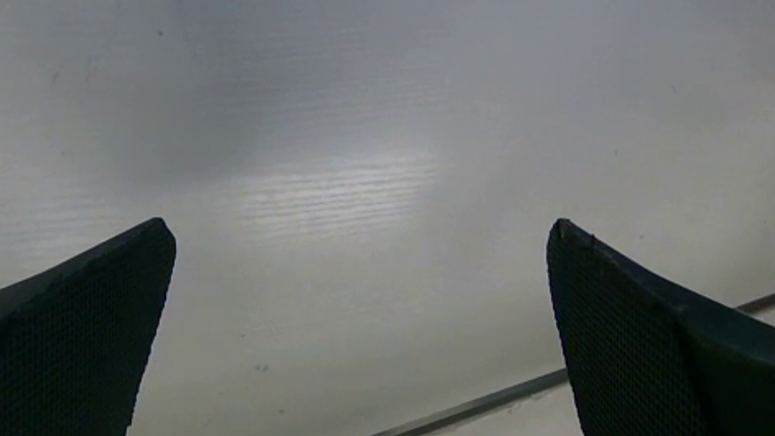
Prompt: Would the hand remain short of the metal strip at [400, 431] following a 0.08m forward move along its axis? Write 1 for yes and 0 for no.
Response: 0

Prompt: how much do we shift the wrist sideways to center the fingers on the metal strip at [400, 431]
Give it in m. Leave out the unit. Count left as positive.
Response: -0.019

